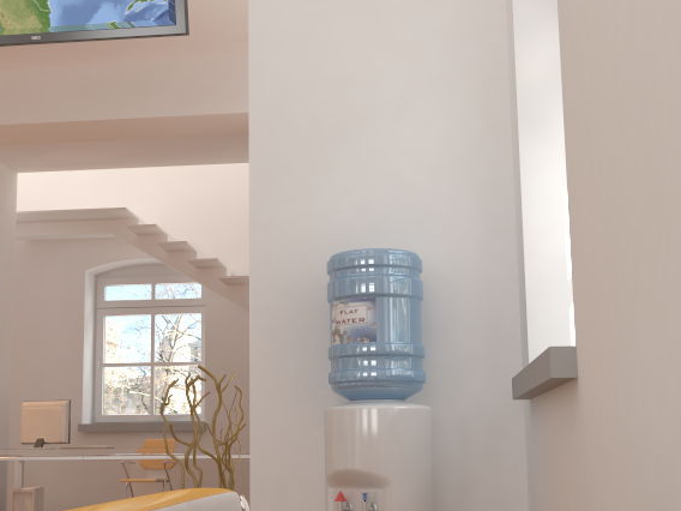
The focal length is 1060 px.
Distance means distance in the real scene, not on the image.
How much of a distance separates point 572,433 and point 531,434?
117 cm

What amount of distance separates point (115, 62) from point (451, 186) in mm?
3643

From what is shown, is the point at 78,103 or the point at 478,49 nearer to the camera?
the point at 478,49

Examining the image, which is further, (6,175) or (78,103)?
(6,175)

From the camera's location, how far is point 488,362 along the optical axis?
4.36m

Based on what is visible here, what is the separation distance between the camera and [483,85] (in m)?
4.56

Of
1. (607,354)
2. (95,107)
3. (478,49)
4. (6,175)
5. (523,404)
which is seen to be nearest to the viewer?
(607,354)

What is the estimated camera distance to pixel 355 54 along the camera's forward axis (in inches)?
183

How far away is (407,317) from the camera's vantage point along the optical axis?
404 cm

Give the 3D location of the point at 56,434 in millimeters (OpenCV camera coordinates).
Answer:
(-2435, 1539, 9003)

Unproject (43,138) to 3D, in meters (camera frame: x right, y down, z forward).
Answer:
(-2.17, -0.86, 7.69)

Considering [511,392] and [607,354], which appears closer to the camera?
[607,354]

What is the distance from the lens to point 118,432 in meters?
10.9

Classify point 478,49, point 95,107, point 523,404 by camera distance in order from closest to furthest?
point 523,404
point 478,49
point 95,107

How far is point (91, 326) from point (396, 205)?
7.52m

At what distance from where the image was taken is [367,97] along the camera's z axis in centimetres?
460

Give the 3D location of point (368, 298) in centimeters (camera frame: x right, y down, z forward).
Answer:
(11, 16, 401)

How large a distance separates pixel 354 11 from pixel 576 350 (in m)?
2.40

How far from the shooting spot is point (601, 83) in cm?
225

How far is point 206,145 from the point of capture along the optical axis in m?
9.40

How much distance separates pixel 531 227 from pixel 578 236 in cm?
149

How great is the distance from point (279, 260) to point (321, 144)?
0.54m

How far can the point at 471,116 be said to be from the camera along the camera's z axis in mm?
4546
